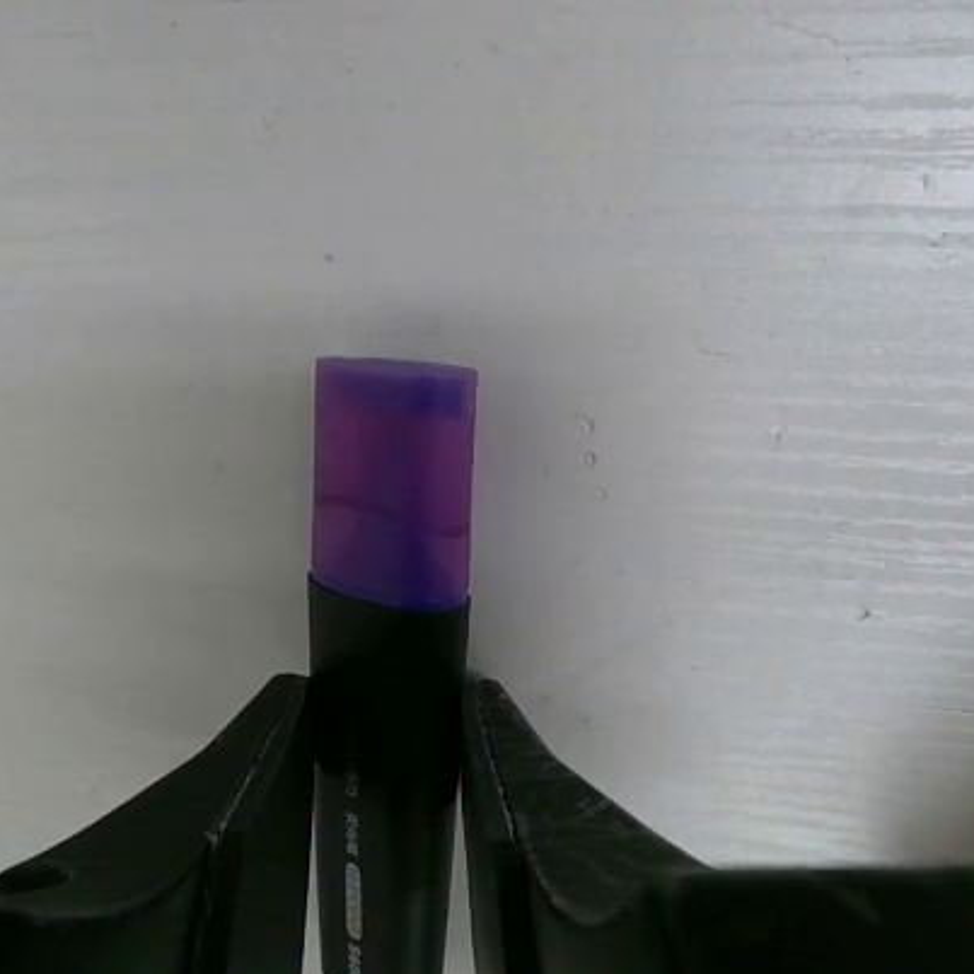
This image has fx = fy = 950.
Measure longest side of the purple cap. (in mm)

33 mm

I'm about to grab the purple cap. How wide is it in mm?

21 mm

